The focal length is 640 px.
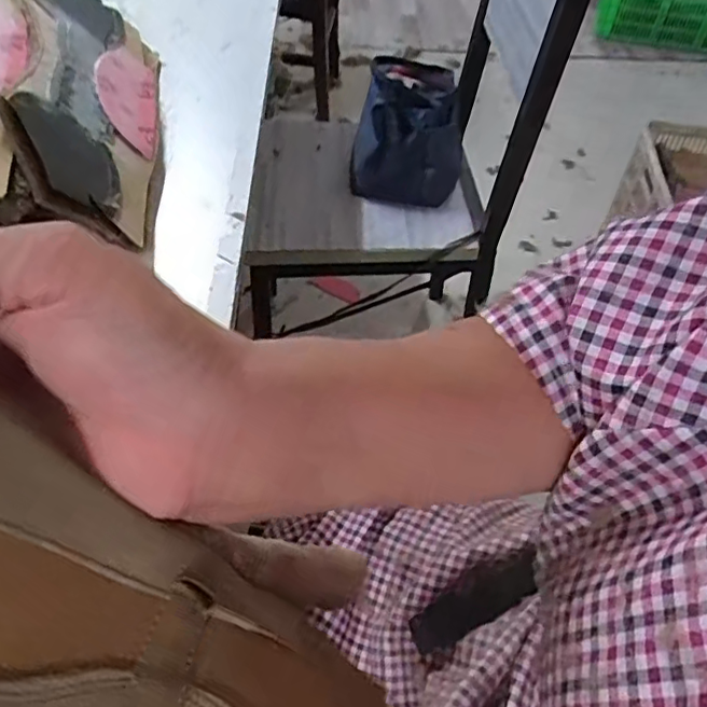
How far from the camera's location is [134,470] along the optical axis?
17.8 centimetres

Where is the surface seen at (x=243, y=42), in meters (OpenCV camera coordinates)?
(-0.126, -0.355, 0.734)

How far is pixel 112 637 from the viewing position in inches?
6.96

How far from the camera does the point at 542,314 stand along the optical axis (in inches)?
11.65

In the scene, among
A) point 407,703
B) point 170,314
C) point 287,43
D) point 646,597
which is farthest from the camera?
point 287,43

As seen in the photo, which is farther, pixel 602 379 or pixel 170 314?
pixel 602 379

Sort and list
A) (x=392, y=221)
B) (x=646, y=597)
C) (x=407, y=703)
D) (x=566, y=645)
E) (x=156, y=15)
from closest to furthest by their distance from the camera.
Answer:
1. (x=646, y=597)
2. (x=566, y=645)
3. (x=407, y=703)
4. (x=156, y=15)
5. (x=392, y=221)

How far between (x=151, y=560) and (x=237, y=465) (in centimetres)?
3.7

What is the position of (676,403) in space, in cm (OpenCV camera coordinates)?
(12.2, 1.9, 24.2)

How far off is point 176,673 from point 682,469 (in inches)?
7.86

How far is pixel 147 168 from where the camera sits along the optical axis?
0.535m

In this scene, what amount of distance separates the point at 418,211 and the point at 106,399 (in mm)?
903

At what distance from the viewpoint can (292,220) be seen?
3.230ft

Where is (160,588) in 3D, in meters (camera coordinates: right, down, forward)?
(-0.057, 0.069, 0.189)

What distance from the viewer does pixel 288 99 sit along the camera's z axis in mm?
1928

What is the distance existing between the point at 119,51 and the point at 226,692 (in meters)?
0.578

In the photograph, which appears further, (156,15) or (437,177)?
(437,177)

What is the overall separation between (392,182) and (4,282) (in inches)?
36.16

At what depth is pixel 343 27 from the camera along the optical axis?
217.6 centimetres

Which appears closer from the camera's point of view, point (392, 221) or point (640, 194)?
point (392, 221)

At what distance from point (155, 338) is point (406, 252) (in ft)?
2.710

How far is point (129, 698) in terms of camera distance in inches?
6.99

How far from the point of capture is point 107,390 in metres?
0.168
